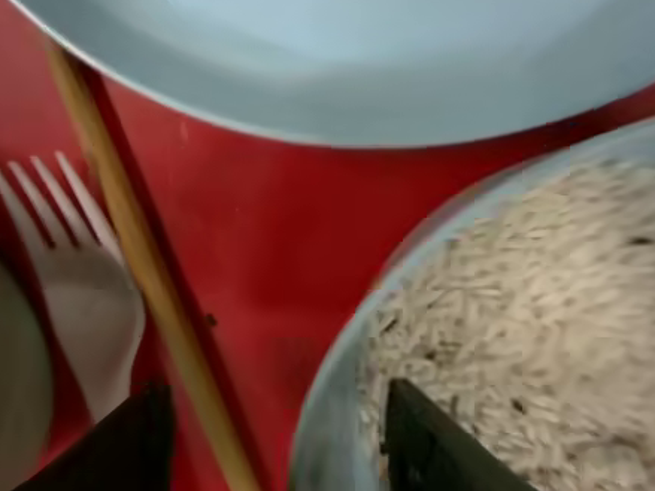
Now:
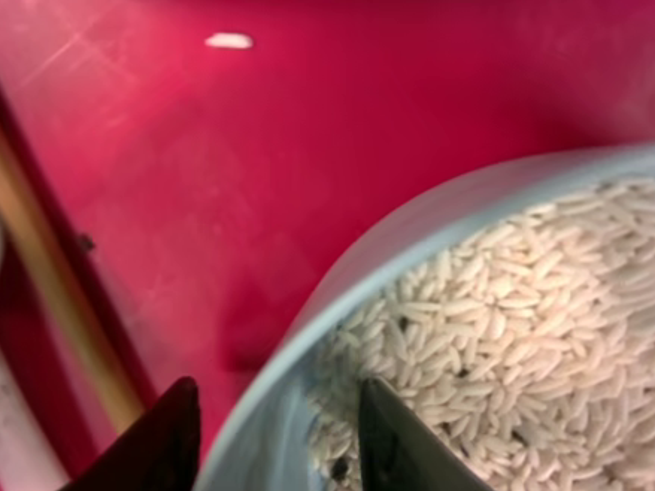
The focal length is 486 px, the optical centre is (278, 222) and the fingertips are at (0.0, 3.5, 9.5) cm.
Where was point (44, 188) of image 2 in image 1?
[180, 279]
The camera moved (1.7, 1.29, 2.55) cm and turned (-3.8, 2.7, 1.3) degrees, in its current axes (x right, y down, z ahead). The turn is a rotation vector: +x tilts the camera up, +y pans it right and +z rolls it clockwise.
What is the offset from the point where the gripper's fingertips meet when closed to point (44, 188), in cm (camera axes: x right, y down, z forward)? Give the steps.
Same point in image 1: (180, 279)
Lens distortion: small
Corrected for the turn = (180, 279) rotated by (3.8, -2.7, -1.3) degrees = (158, 249)
Disparity in x = 158 - 44 = 114 px
Pixels from centre = 158 - 278 = -120 px
Depth = (focal length * move right - pixels from centre * move ahead) / disparity = (486 * 1.7 - (-120) * 2.55) / 114 = (826.2 - (-306)) / 114 = 1132.2 / 114 = 9.9 cm
Right of the camera = (x - centre x) * depth / focal length = (44 - 278) * 9.9 / 486 = -4.8 cm
Down from the camera = (y - centre y) * depth / focal length = (188 - 222) * 9.9 / 486 = -0.7 cm
Offset = (right, down, depth) - fingertips = (-4.8, -0.7, 9.9) - (0.0, 3.5, 9.5) = (-4.8, -4.2, 0.4) cm
Would closing now pinch that exact spot? no
